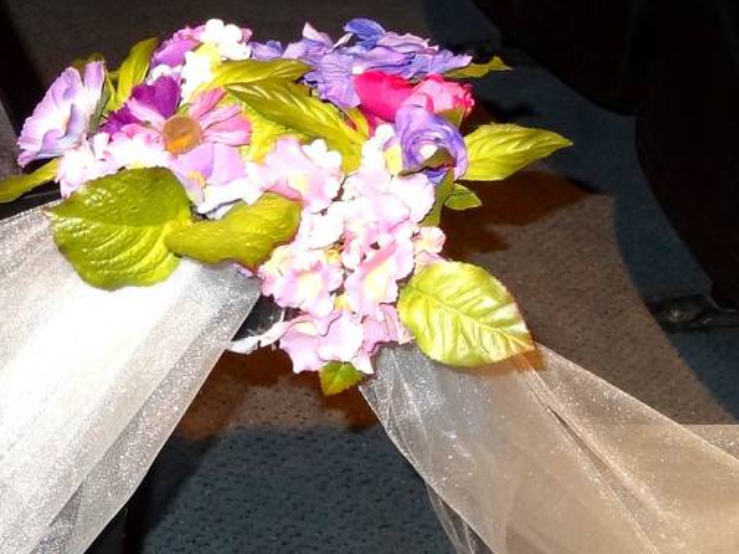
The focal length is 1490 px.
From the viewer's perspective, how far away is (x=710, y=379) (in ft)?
6.13

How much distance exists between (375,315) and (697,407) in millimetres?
1120

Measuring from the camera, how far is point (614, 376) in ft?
6.07

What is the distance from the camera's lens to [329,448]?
169 cm

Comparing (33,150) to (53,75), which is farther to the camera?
(53,75)

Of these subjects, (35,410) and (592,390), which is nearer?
(35,410)

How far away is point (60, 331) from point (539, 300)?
1.19 m

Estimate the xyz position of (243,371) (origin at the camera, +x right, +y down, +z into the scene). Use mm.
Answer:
(-149, 111, 1749)

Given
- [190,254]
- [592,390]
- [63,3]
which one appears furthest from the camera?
[63,3]

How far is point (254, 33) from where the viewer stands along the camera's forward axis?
2.34 m

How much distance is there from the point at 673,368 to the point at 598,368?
0.32 ft

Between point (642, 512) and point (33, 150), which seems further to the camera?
point (642, 512)

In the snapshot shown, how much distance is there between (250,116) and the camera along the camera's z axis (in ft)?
2.58

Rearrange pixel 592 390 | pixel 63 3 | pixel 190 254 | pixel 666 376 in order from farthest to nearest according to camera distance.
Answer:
pixel 63 3
pixel 666 376
pixel 592 390
pixel 190 254

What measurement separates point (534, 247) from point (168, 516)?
686mm

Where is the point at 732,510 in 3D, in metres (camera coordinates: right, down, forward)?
(0.27, 0.17, 1.11)

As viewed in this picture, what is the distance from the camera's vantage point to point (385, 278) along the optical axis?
77 cm

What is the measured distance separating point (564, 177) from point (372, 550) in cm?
77

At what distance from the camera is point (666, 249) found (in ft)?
6.77

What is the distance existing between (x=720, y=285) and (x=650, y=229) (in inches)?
11.2

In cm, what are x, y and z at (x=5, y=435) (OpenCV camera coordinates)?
(-20, 9, 81)

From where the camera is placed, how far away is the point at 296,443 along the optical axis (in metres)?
1.69

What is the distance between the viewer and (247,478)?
1647mm
